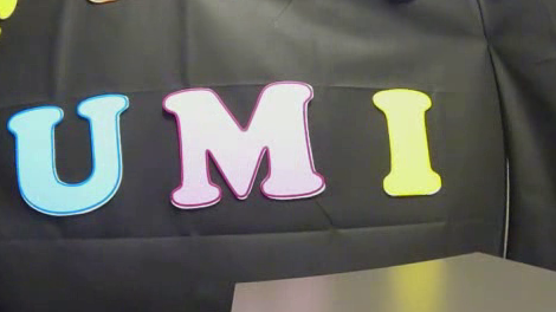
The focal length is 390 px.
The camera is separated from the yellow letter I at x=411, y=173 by 0.870 m.
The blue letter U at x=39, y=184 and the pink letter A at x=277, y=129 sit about 0.603 m from each other.
